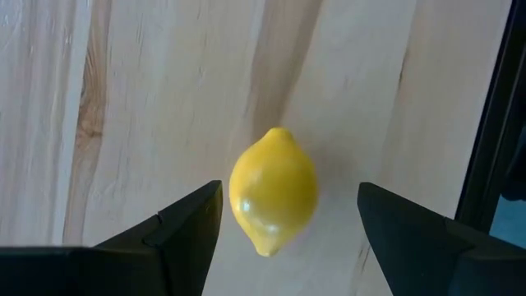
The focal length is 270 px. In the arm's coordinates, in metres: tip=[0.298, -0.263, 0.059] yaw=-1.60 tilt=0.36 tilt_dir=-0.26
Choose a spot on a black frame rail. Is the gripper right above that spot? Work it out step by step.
Black frame rail: pixel (493, 141)
Where the gripper would land: (286, 194)
Offset right in the image ≈ 0.125 m
Offset up in the image ≈ 0.024 m
Image right, in the arm's axes = (cos(yaw), sin(yaw)) = (cos(-1.60), sin(-1.60)) = (-0.029, -1.000)
Image up, in the arm's axes = (-sin(yaw), cos(yaw)) = (1.000, -0.029)
Move = offset right × image right + offset up × image up = 0.125 × (-0.029, -1.000) + 0.024 × (1.000, -0.029) = (0.020, -0.126) m
Target = tip + move = (0.298, -0.263) + (0.020, -0.126) = (0.318, -0.389) m
Length of the move = √(0.020² + (-0.126)²) = 0.128 m
Lined up (within 0.02 m)? 0.128 ≥ 0.02, so no
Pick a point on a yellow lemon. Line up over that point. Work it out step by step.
Yellow lemon: pixel (274, 191)
Where the gripper would land: (286, 194)
Offset right in the image ≈ -0.005 m
Offset up in the image ≈ 0.001 m
Image right, in the arm's axes = (cos(yaw), sin(yaw)) = (cos(-1.60), sin(-1.60)) = (-0.029, -1.000)
Image up, in the arm's axes = (-sin(yaw), cos(yaw)) = (1.000, -0.029)
Move = offset right × image right + offset up × image up = -0.005 × (-0.029, -1.000) + 0.001 × (1.000, -0.029) = (0.001, 0.005) m
Target = tip + move = (0.298, -0.263) + (0.001, 0.005) = (0.299, -0.258) m
Length of the move = √(0.001² + 0.005²) = 0.005 m
Already lined up (within 0.02 m)? 0.005 < 0.02, so yes
